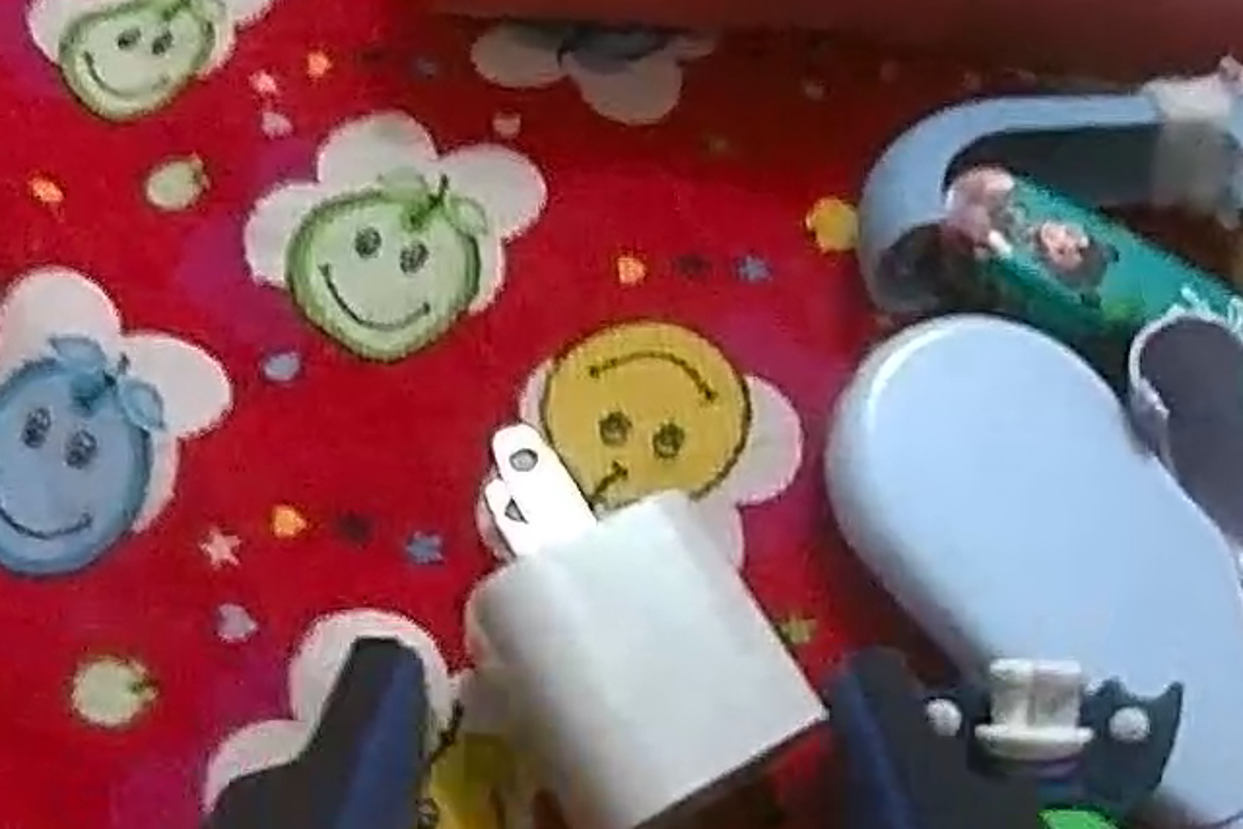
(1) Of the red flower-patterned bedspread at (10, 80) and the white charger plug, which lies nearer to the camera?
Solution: the white charger plug
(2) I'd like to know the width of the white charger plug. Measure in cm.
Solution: ~2.7 centimeters
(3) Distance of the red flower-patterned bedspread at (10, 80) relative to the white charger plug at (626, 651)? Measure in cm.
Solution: ~12.8 centimeters
